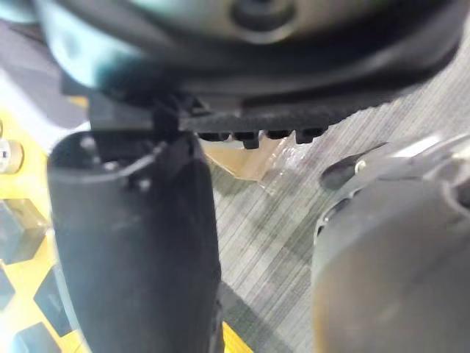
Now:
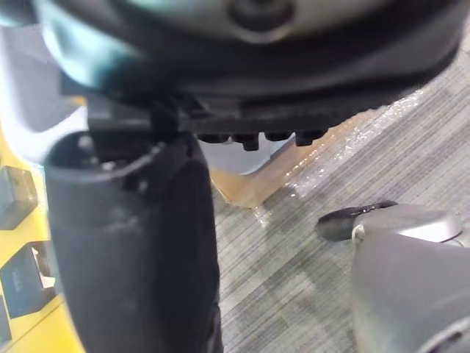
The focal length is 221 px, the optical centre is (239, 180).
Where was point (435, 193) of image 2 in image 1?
[422, 124]
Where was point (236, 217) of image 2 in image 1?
[244, 193]
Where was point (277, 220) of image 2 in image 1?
[283, 186]
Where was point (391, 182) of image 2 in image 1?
[380, 124]
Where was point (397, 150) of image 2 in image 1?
hidden
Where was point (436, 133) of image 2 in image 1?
hidden
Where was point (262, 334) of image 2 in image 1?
[294, 290]
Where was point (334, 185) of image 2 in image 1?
[329, 140]
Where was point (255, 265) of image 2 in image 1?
[272, 231]
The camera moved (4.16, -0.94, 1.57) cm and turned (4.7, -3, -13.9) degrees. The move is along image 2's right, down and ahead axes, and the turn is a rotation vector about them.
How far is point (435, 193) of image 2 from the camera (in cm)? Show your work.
In image 1: (422, 124)
Lens distortion: small
Corrected for the turn = (422, 124) rotated by (-4.7, 3, 13.9) degrees = (447, 189)
Shift in x = 447 - 435 = 12 px
Pixels from centre = 447 - 239 = 208 px
Depth = (focal length · move right - pixels from centre · move ahead) / shift = (221 · 4.16 - 208 · 1.57) / 12 = (919.36 - 326.56) / 12 = 592.8 / 12 = 49.4 cm
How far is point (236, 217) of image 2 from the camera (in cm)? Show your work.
In image 1: (244, 193)
Lens distortion: small
Corrected for the turn = (244, 193) rotated by (-4.7, 3, 13.9) degrees = (250, 213)
Shift in x = 250 - 236 = 14 px
Pixels from centre = 250 - 239 = 11 px
Depth = (focal length · move right - pixels from centre · move ahead) / shift = (221 · 4.16 - 11 · 1.57) / 14 = (919.36 - 17.27) / 14 = 902.09 / 14 = 64.4 cm
